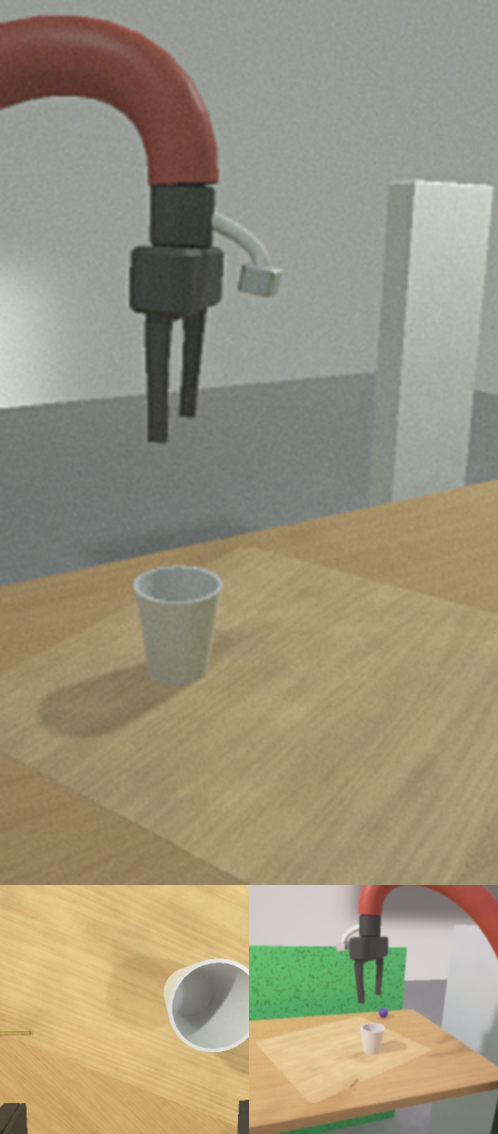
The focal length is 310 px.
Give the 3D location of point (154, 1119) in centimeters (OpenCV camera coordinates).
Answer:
(3.3, 12.2, 34.6)

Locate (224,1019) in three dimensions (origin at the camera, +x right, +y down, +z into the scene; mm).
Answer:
(90, 9, 283)

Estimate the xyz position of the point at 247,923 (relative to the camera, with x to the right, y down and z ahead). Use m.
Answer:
(0.121, -0.086, 0.310)

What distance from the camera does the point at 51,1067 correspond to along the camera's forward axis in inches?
12.90

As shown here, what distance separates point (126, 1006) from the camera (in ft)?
1.047

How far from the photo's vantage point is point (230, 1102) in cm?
34.7

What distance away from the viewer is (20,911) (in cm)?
29.4

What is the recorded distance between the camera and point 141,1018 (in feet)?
1.058

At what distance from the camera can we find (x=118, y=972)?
31.2cm

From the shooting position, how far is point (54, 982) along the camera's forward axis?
12.20 inches

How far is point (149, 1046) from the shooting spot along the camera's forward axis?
0.329 m

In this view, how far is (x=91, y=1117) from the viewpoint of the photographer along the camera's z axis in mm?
342
